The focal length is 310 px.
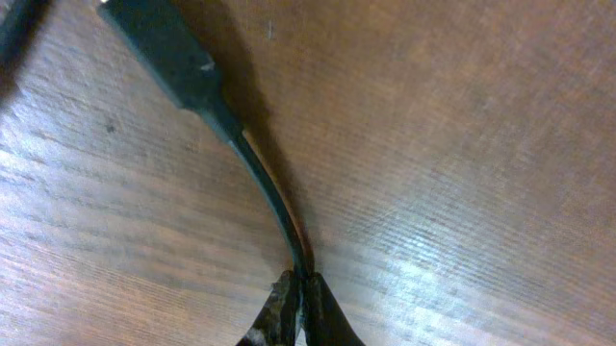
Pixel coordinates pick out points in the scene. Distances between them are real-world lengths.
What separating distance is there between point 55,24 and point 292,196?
65 millimetres

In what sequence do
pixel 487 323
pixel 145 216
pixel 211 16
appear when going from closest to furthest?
pixel 211 16, pixel 145 216, pixel 487 323

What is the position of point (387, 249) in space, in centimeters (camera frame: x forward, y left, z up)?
(9.4, -2.5, -2.3)

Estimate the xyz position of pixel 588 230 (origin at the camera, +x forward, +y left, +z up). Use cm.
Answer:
(9.3, -8.5, -1.8)

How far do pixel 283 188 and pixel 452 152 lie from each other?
1.79 inches

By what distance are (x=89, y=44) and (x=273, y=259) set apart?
7.1 cm

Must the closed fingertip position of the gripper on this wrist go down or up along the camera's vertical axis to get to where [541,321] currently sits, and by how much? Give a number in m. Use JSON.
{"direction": "down", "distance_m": 0.018}

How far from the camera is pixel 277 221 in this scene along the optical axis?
3.31 inches

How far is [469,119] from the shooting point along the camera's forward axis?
77 mm

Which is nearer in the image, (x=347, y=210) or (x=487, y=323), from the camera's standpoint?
(x=347, y=210)

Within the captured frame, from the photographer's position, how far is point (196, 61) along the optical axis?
66mm

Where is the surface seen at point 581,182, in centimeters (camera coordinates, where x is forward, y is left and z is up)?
(8.6, -7.7, -0.3)

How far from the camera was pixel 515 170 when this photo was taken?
0.275 feet

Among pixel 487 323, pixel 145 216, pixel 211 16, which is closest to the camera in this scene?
pixel 211 16

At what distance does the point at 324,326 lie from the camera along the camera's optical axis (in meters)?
0.06

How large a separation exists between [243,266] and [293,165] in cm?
3.7

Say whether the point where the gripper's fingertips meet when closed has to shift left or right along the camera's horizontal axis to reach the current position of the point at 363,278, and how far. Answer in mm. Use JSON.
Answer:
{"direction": "right", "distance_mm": 18}

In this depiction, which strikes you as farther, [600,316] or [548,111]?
[600,316]

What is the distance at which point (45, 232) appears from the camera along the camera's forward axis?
0.285 feet

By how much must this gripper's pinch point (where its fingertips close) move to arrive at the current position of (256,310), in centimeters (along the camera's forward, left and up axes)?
(0.8, 1.6, -1.1)

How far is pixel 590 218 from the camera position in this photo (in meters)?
0.09

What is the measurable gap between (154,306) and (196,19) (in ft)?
0.28

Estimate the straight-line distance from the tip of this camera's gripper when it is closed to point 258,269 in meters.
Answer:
0.01

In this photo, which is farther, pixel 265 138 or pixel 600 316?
pixel 600 316

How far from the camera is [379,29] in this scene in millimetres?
68

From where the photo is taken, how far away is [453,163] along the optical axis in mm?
82
